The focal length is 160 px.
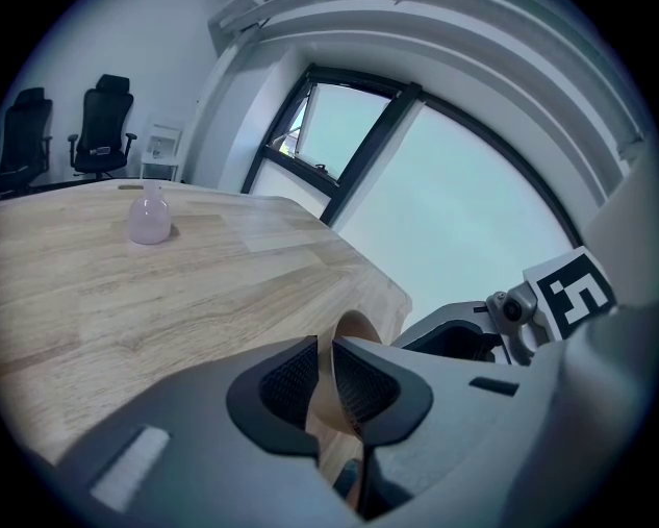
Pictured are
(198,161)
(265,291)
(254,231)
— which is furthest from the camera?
(198,161)

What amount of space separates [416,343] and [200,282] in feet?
0.907

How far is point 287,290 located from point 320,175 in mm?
985

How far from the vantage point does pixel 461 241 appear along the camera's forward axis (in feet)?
2.508

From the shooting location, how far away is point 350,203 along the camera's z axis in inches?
40.47

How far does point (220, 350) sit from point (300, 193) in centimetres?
120.5

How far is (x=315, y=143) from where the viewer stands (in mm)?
1240

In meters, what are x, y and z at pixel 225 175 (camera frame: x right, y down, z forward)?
(-0.892, -0.758, 1.089)

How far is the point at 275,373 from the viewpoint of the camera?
6.6cm

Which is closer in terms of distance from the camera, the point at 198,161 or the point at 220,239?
the point at 220,239

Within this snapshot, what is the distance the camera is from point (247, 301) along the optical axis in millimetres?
216

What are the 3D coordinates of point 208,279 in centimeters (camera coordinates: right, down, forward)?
(-18.1, 2.4, 20.1)

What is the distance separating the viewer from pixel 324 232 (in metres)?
0.665

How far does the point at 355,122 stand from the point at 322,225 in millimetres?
952

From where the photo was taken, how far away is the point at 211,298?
0.184 metres

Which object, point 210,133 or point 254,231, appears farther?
point 210,133

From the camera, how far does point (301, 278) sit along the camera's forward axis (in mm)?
333

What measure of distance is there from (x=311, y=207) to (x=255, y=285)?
99.6 centimetres

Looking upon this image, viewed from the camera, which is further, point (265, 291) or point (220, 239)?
point (220, 239)

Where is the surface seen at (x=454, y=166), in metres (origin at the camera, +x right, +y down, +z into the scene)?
(0.737, -0.572, 0.689)

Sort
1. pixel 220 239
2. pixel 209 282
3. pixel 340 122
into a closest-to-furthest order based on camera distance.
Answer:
pixel 209 282, pixel 220 239, pixel 340 122

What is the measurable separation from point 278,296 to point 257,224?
251 mm

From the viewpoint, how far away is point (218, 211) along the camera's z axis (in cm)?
34.3
